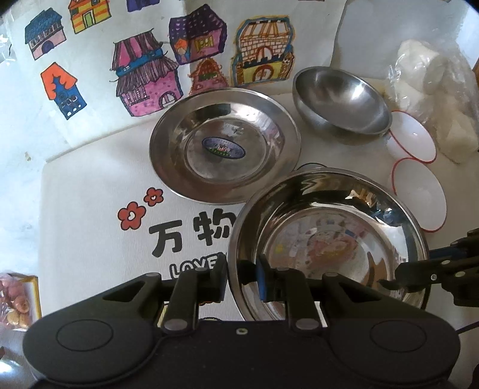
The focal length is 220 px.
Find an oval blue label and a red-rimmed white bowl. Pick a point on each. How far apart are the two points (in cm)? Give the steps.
Oval blue label: pixel (221, 147), depth ≈ 24.9 cm
Red-rimmed white bowl: pixel (415, 184), depth ≈ 21.7 cm
Gap across the image ≈ 24.3 cm
Depth gap = 24.9 − 21.7 = 3.2 cm
Straight-line distance = √(gap across the image² + depth gap²) = √(24.3² + 3.2²) = 24.5 cm
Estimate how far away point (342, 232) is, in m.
0.18
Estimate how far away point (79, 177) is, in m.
0.23
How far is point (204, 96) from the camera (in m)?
0.25
